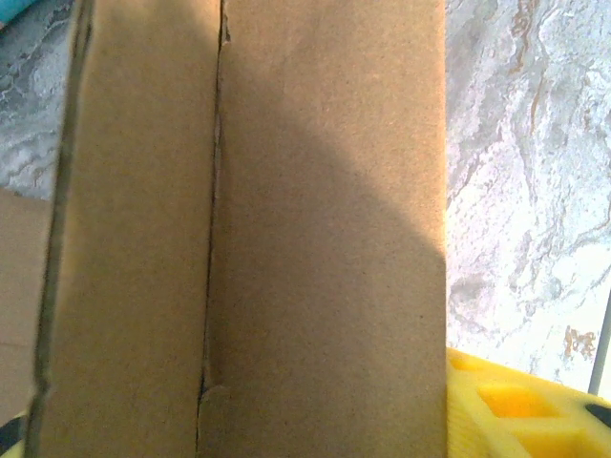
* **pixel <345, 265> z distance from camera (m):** 0.071
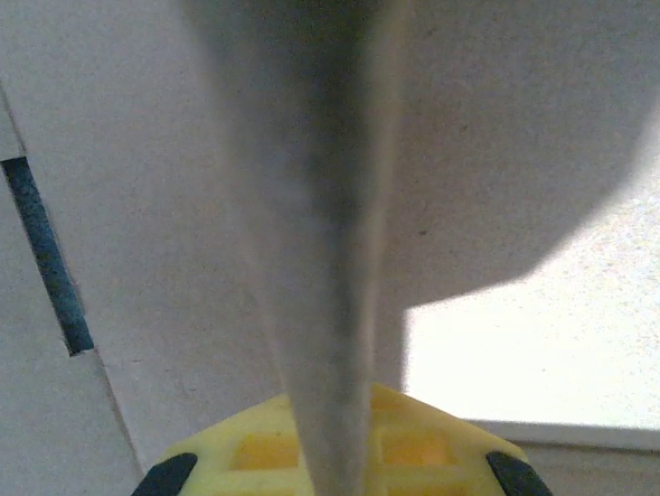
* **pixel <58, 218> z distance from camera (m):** 0.122
